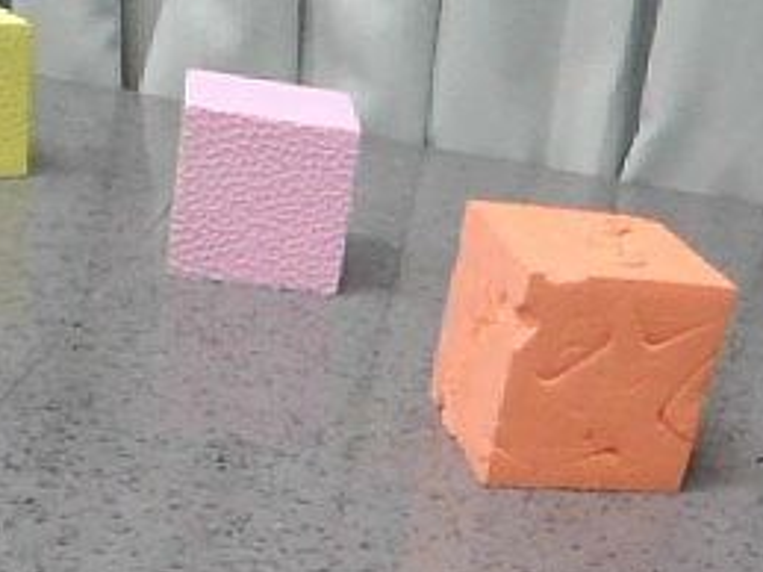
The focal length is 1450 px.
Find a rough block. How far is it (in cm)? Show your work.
Position in the image: (269, 145)
Endpoints: (178, 171), (353, 193)
Size in the image = sqrt((353 - 178)**2 + (193 - 171)**2) = 176 px
Physical size ~ 5.9 cm
Distance from the camera = focal length * physical size / size in the image = 1450 * 5.9 / 176 = 48.6 cm
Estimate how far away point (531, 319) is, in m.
0.37
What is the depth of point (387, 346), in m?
0.48
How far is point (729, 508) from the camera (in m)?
0.41
